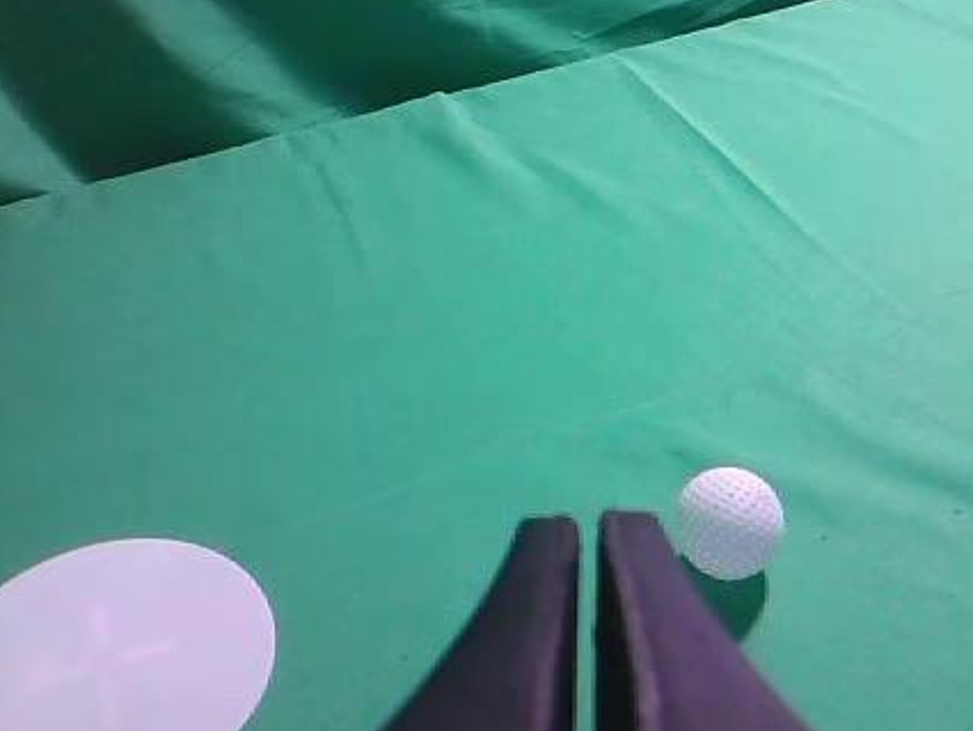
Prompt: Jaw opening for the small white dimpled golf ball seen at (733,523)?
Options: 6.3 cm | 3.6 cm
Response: 3.6 cm

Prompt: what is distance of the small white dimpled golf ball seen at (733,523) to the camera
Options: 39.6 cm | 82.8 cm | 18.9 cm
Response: 39.6 cm

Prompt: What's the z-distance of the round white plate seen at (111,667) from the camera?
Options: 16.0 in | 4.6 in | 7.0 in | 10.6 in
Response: 16.0 in

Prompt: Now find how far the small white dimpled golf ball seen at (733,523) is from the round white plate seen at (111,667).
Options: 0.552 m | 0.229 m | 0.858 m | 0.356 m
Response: 0.229 m

